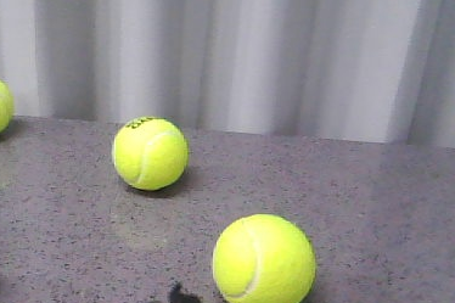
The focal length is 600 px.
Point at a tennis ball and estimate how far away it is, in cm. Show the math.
Location: (263, 254)
Opposite edges: (213, 265), (315, 265)
Apparent size = 315 − 213 = 102 px
Real size ≈ 6.5 cm
Depth = focal length × real size ÷ apparent size = 600 × 6.5 ÷ 102 = 38.2 cm
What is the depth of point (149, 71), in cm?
66.2
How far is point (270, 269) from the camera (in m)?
0.366
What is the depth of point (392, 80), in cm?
64.2
